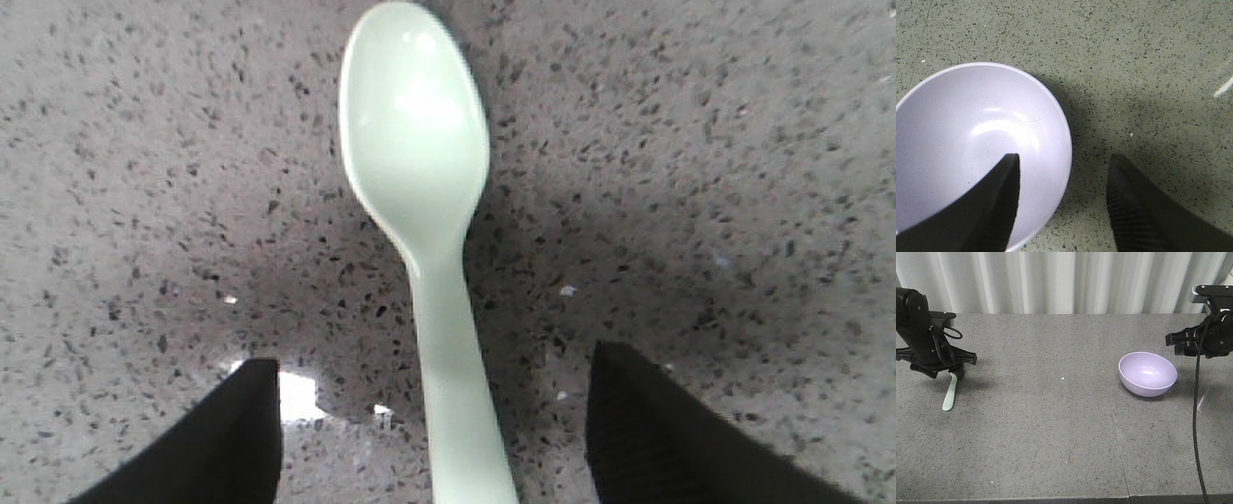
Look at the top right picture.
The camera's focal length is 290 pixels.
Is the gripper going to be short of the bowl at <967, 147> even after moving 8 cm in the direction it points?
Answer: Yes
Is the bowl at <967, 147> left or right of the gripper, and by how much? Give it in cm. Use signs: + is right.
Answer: -8.1
